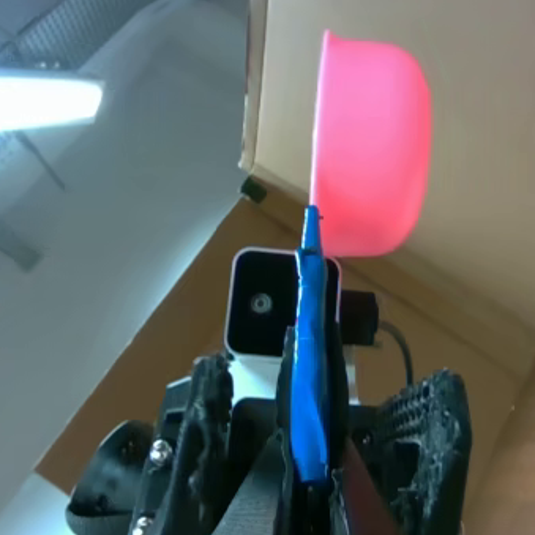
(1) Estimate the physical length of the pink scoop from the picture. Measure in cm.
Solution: 6.0 cm.
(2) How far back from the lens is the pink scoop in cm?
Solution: 13.7 cm.
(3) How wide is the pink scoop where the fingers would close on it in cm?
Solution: 3.3 cm.
